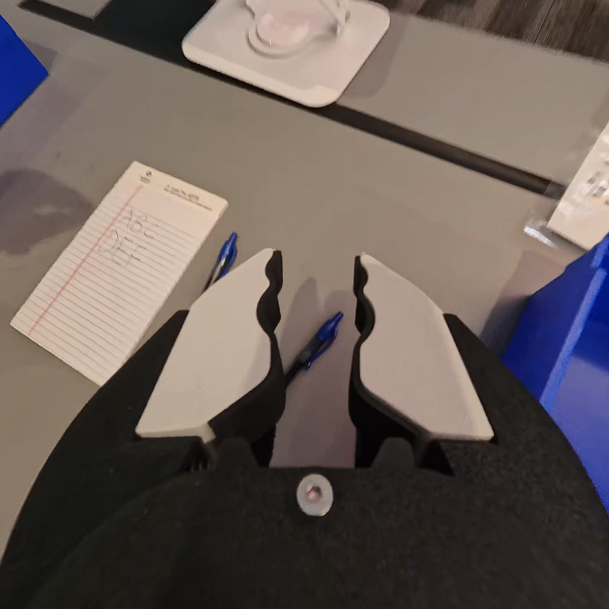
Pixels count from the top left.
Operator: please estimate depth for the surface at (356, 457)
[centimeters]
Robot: I'd estimate 24.3 cm.
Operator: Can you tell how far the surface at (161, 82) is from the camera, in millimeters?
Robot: The camera is 366 mm from the surface at (161, 82).
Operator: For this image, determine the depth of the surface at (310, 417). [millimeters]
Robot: Somewhere near 255 mm.
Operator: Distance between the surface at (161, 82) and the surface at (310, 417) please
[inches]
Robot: roughly 16.6 in
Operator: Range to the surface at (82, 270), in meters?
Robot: About 0.315 m.
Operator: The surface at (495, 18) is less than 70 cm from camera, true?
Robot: no
